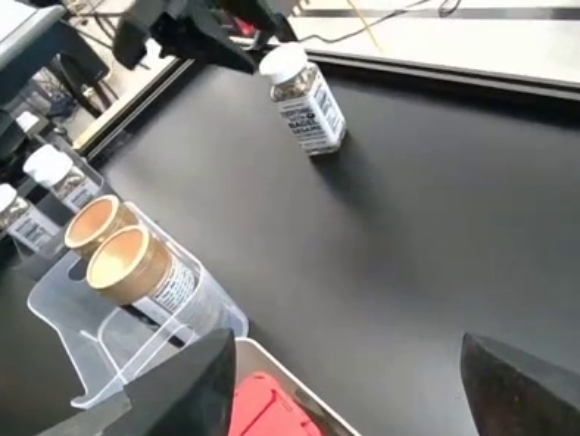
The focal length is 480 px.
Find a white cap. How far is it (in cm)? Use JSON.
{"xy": [283, 62], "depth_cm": 43.6}
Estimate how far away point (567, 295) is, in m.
0.30
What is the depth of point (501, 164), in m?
0.39
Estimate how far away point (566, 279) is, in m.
0.31
